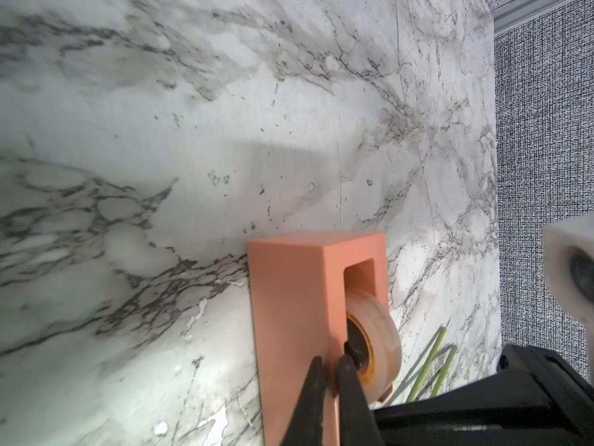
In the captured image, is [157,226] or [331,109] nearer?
[157,226]

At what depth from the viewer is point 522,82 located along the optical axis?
18.46 inches

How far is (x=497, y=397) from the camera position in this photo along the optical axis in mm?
80

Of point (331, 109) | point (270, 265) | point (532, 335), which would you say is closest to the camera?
point (270, 265)

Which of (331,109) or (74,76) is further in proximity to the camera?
(331,109)

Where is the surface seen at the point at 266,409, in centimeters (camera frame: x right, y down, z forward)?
(-1.5, 9.0, 13.0)

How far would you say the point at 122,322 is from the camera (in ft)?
0.329

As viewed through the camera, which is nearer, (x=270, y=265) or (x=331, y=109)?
(x=270, y=265)

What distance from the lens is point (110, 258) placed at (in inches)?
3.86

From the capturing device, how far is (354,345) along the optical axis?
0.097 metres

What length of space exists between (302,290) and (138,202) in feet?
0.229

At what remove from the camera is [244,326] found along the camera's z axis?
0.130 meters

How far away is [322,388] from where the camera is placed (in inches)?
2.96

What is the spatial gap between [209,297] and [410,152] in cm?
21.5

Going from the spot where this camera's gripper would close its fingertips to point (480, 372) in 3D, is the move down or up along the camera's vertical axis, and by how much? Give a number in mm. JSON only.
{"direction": "down", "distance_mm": 195}

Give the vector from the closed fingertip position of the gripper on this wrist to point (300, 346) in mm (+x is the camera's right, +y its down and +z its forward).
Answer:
(-10, -5, 8)

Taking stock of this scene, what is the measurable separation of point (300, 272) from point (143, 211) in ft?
0.212

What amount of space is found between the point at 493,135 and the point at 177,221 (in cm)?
56.5

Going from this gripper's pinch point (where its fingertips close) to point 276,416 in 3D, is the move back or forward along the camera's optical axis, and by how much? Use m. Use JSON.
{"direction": "forward", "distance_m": 0.029}

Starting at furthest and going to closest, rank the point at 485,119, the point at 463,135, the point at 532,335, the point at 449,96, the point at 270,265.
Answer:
the point at 532,335 > the point at 485,119 > the point at 463,135 > the point at 449,96 > the point at 270,265

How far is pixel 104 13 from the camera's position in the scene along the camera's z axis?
0.097 m

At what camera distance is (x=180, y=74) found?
0.366 feet

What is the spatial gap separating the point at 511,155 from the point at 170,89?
2.146 ft

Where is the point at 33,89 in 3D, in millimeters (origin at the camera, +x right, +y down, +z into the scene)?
(-79, -38, 87)

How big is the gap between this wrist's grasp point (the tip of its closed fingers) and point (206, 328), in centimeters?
5.8

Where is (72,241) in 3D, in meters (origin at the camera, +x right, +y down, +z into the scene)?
(-0.073, 0.006, 0.092)

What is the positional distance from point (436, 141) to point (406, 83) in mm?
82
